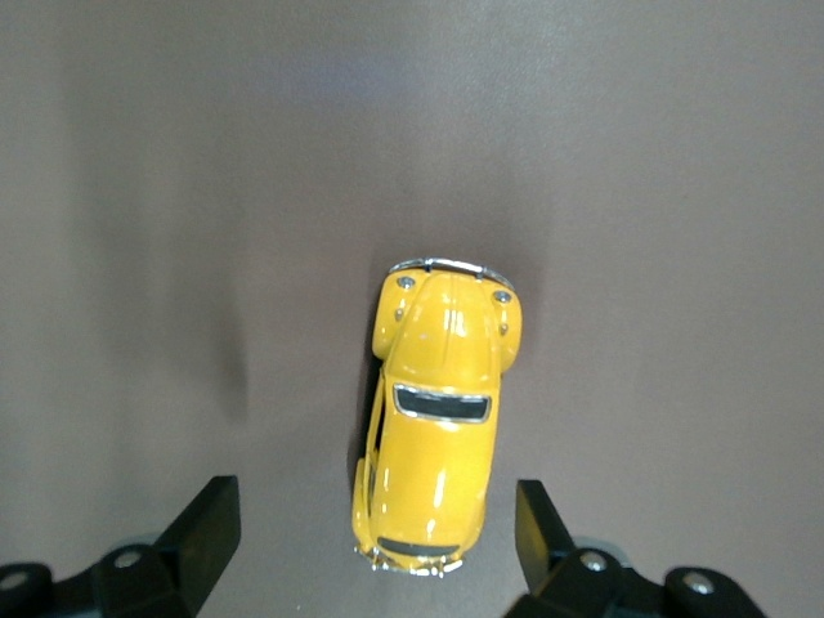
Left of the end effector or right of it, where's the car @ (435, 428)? right
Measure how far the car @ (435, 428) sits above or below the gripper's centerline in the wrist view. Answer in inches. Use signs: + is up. 1.1
